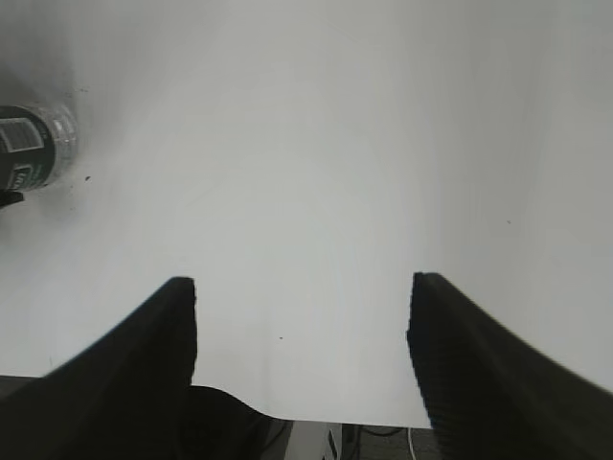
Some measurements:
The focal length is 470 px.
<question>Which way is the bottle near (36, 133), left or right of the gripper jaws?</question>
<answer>left</answer>
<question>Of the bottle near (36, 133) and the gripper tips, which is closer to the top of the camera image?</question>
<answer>the bottle near (36, 133)</answer>
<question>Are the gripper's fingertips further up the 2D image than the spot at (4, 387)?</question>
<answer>yes</answer>
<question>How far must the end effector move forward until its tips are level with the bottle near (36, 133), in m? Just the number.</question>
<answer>0.195</answer>
